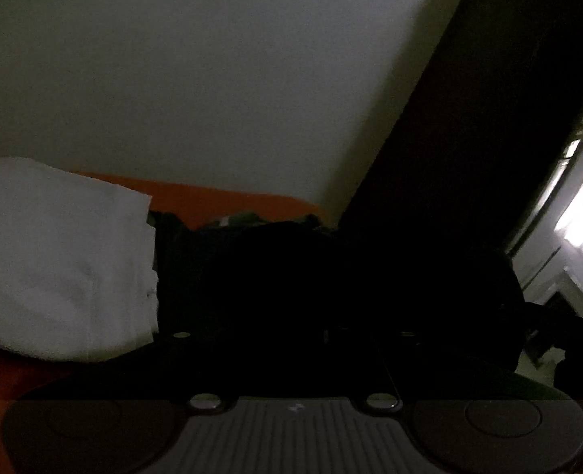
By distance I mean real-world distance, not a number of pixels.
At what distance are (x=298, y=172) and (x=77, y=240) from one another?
803 mm

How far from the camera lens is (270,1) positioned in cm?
58.8

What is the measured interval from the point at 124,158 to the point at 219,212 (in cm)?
35.8

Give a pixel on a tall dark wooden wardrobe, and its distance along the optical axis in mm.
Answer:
(474, 123), 779 mm

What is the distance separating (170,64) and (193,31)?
10.1 cm

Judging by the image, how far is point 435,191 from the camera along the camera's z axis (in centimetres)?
91.5

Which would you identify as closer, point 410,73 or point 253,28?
point 253,28

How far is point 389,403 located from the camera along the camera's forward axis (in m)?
0.063

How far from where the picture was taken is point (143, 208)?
0.366 m

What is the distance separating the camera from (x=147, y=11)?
0.489 metres

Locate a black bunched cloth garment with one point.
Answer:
[333, 277]

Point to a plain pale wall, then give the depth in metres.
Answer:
[171, 72], 0.621 metres

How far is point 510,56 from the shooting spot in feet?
2.068

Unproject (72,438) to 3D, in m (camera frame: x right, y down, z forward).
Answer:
(-0.052, 0.046, 0.043)

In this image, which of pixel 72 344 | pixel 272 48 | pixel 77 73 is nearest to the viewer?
pixel 72 344

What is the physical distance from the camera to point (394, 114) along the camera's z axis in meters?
1.005

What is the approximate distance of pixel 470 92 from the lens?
0.773m

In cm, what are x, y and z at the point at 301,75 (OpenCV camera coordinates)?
(2.8, -46.6, 77.4)

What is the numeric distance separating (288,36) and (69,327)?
0.801m

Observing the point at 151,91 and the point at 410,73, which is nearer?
the point at 151,91
